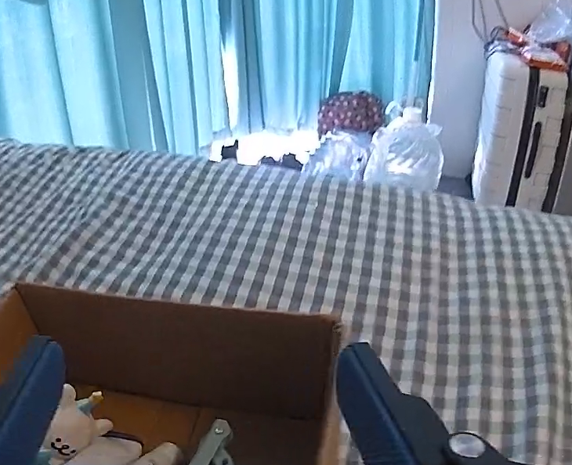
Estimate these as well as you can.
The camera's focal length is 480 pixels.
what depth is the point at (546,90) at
~1469 mm
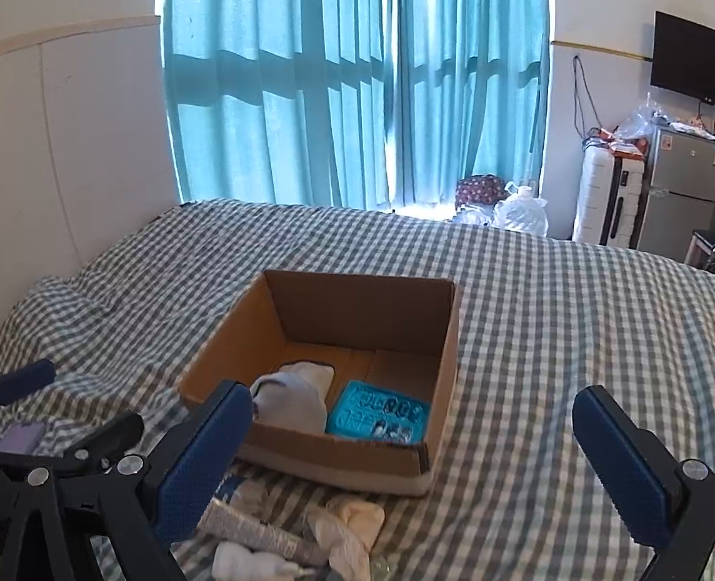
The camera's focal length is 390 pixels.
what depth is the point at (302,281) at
~432 mm
